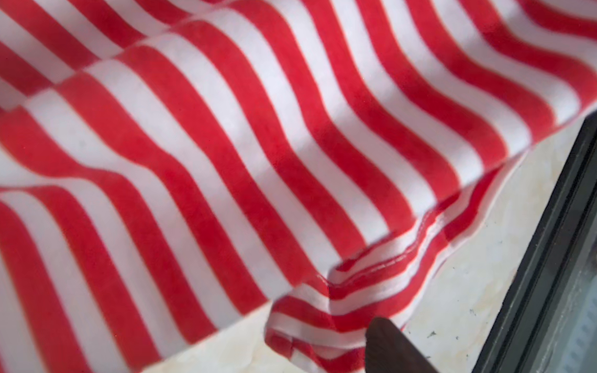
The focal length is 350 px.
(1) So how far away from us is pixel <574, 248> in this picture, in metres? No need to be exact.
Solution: approximately 0.31 m
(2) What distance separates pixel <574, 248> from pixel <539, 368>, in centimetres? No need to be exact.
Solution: approximately 9 cm
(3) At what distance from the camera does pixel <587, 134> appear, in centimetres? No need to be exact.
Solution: approximately 30 cm
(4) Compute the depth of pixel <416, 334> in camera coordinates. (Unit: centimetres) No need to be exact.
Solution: approximately 22 cm
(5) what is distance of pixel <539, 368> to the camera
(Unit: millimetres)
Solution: approximately 308 mm
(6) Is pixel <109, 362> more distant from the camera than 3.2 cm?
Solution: yep
